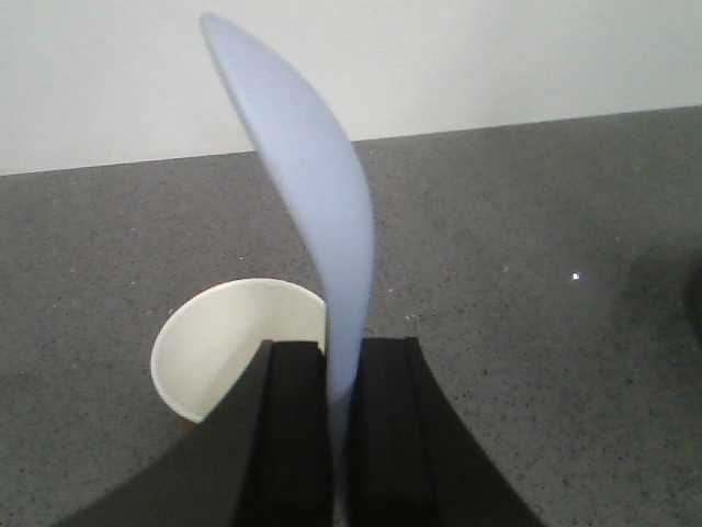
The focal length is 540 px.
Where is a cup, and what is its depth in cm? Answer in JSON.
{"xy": [208, 340], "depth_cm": 28.3}
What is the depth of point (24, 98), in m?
0.57
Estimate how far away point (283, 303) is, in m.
0.29
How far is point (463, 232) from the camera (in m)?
0.53
